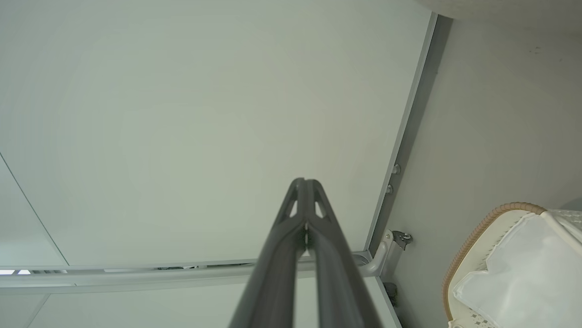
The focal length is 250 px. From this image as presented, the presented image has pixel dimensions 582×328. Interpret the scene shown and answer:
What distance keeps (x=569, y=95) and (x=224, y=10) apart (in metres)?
0.682

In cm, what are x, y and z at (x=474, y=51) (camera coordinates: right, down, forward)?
(43.5, -26.7, 55.9)

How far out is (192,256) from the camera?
93.0cm

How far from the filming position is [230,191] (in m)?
0.801

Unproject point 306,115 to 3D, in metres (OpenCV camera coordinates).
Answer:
(0.044, -0.140, 0.702)

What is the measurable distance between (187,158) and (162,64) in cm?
26.1

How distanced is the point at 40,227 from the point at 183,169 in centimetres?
52.5

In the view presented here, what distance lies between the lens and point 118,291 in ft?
2.650

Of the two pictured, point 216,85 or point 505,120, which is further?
point 216,85

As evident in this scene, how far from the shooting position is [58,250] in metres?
0.844

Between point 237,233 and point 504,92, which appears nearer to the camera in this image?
point 504,92

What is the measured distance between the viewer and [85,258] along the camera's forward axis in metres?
0.890

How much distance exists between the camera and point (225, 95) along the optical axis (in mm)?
653

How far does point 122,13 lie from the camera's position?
539mm

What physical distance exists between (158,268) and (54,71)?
0.734 m

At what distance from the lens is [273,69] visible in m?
0.634

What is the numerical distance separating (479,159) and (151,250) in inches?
41.88

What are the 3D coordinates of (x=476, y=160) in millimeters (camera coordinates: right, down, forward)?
(435, -9, 556)

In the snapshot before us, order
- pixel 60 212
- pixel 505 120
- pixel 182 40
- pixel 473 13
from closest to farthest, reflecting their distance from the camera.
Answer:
1. pixel 473 13
2. pixel 505 120
3. pixel 182 40
4. pixel 60 212

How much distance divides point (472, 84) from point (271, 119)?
0.510 m

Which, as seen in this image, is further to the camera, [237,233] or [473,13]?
[237,233]

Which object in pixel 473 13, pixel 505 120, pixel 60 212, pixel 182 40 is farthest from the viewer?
pixel 60 212

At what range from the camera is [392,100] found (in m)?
0.697
